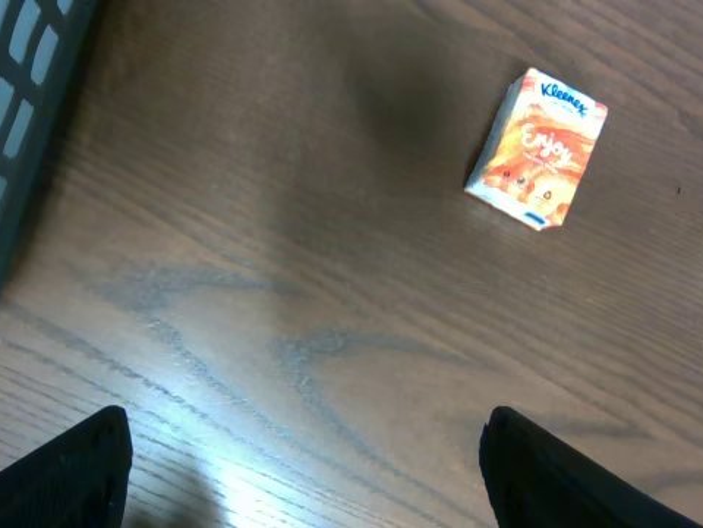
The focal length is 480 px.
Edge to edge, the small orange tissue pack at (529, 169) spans 5.2 cm.
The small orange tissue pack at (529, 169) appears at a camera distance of 24.8 cm.
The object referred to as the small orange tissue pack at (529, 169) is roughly 7.5 cm long.
